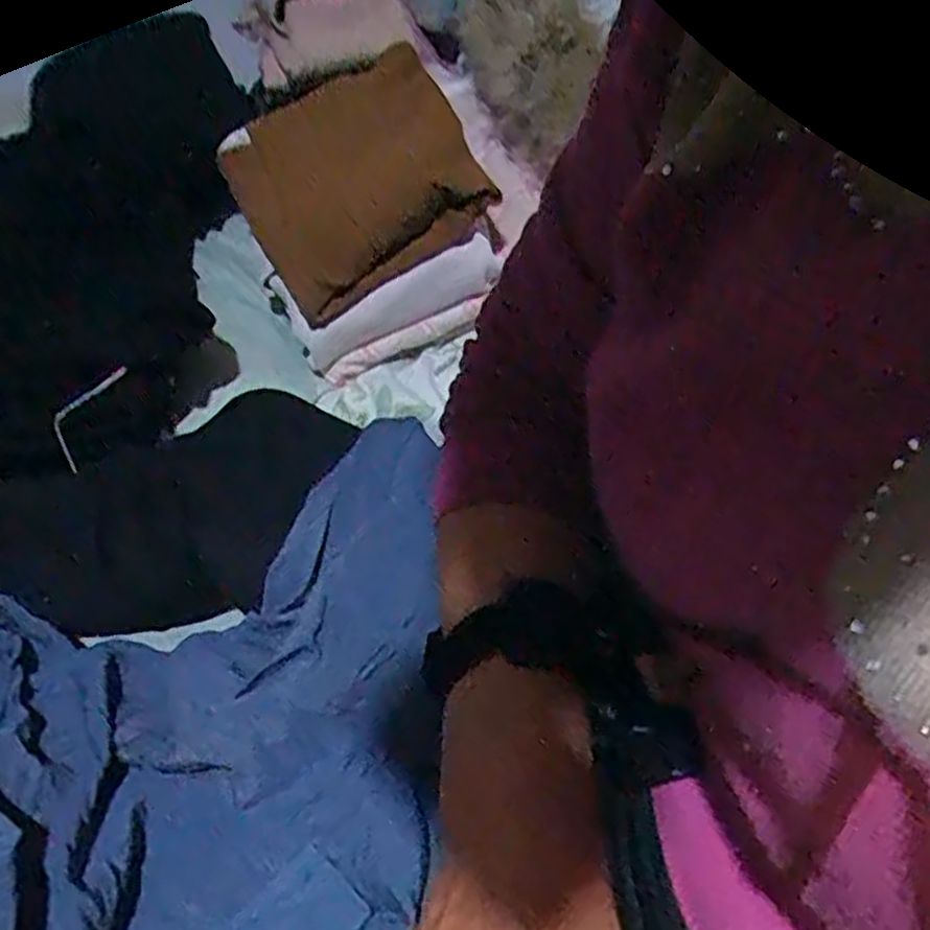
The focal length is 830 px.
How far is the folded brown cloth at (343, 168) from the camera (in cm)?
65.1
